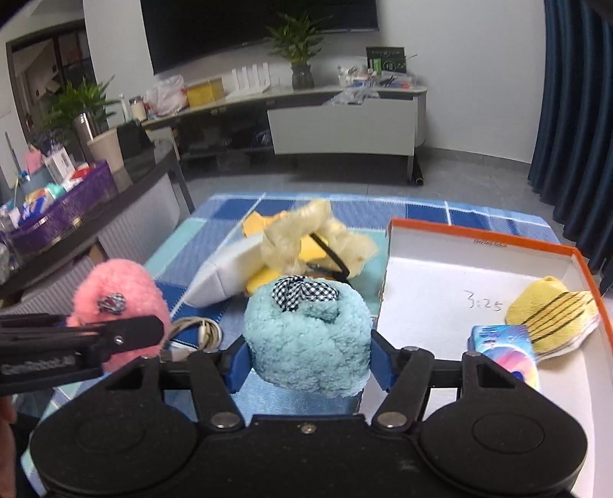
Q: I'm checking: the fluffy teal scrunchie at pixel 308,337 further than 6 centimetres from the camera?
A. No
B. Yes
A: B. Yes
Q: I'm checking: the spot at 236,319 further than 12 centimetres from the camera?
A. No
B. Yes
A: B. Yes
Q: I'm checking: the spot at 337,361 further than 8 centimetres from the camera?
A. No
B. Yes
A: B. Yes
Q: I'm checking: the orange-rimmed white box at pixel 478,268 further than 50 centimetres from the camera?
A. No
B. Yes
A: A. No
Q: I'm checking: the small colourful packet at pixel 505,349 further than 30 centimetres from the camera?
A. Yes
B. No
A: B. No
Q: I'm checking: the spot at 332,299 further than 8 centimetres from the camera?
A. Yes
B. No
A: A. Yes
